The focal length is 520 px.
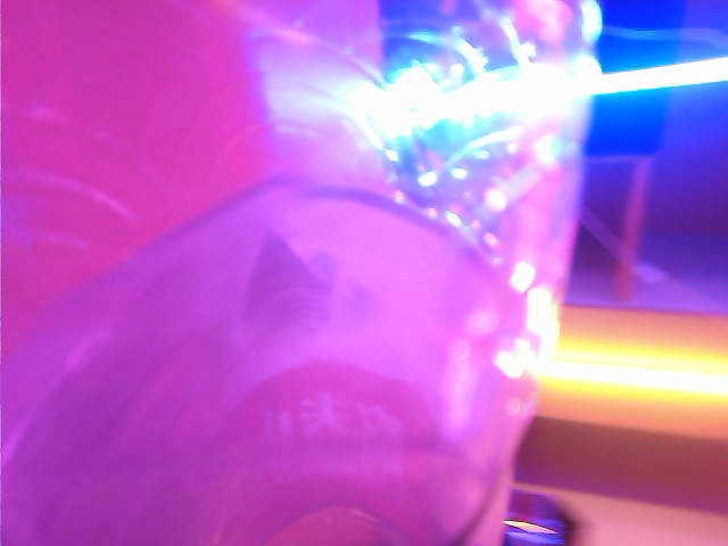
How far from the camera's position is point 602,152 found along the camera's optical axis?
1.053m

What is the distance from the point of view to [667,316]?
1.400 metres

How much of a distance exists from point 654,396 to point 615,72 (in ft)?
3.015

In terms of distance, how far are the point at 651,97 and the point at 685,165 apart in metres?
0.669

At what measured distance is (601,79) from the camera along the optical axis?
965mm

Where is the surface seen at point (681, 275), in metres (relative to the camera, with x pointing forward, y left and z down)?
(1.492, -0.894, 0.013)

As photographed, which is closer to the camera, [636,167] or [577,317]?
[636,167]

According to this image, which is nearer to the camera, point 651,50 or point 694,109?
point 651,50

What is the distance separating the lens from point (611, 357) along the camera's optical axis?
1.511m

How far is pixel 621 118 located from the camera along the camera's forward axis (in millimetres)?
1004

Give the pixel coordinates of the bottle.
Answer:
(296, 377)

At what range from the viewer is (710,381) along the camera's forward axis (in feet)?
4.537

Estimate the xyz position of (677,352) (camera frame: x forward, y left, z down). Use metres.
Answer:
(1.435, -0.847, 0.223)

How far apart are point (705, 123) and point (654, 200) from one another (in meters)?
0.256

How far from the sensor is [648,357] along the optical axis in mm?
1471

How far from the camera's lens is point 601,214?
5.046ft

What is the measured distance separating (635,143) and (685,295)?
62.4 cm
